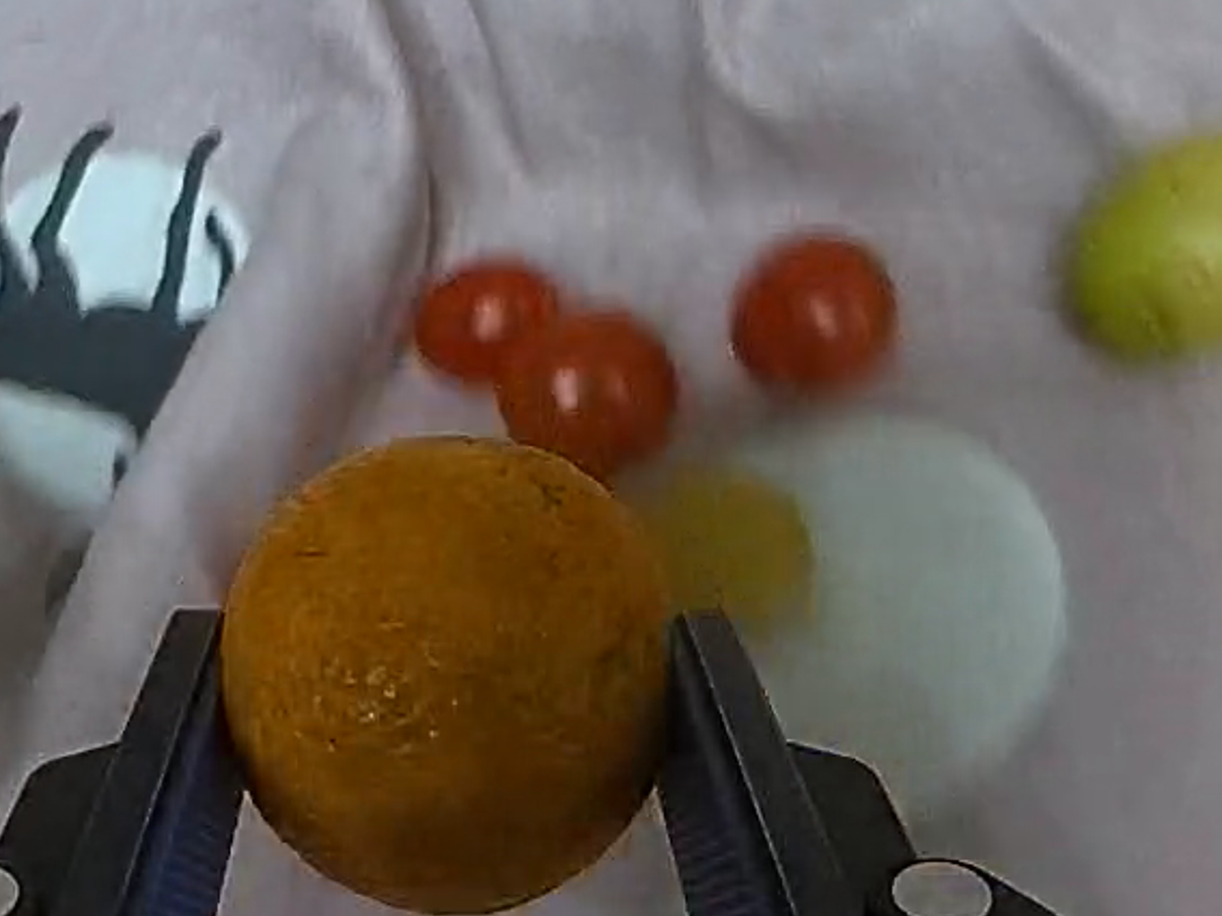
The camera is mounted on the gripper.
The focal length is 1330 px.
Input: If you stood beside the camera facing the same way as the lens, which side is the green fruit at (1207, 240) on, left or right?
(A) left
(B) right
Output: (B) right
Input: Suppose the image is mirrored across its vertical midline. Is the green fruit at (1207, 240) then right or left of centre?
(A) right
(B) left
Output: (B) left
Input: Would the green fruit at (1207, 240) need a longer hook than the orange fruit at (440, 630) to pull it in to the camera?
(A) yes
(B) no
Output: (A) yes
